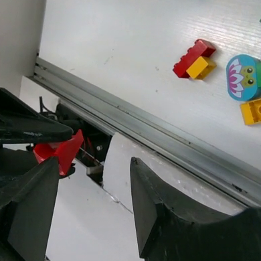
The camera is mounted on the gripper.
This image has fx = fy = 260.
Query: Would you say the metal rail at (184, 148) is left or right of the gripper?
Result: right
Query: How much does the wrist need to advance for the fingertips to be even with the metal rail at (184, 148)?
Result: 197 mm
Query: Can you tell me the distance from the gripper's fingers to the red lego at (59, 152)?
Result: 21 mm
